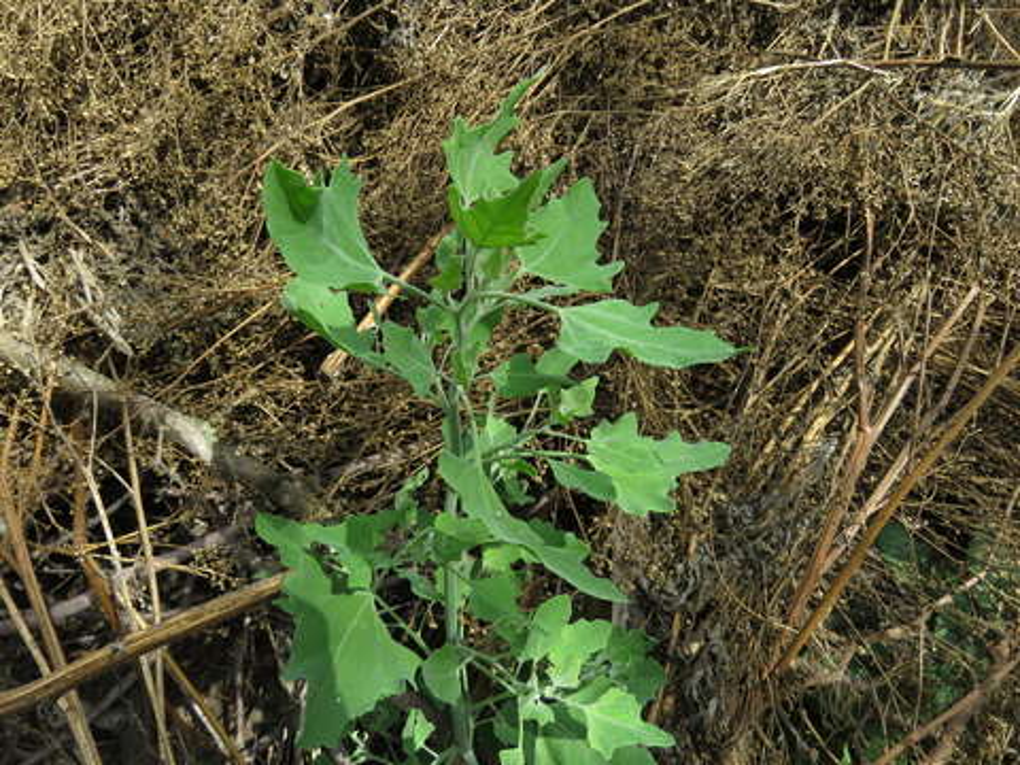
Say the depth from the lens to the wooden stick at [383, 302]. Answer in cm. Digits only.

88.7

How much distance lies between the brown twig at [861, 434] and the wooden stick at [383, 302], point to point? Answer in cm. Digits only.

28.6

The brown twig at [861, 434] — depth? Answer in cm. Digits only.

86.6

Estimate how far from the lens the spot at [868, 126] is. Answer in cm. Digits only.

93.7

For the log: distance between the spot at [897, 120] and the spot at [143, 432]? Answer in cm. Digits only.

50.2

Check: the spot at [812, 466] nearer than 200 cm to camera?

yes

